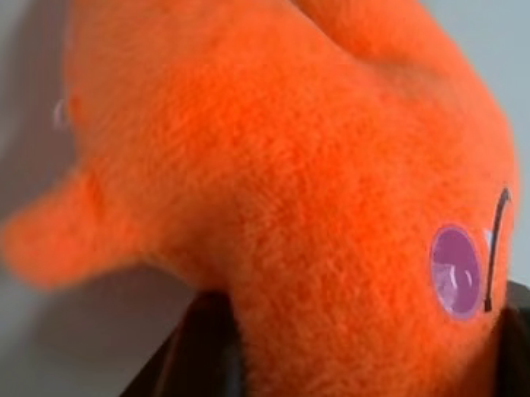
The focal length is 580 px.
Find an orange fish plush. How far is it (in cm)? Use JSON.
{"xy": [300, 243], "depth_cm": 7.0}
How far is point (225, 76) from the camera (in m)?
0.076
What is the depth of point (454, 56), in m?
0.116
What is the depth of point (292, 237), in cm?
7.1
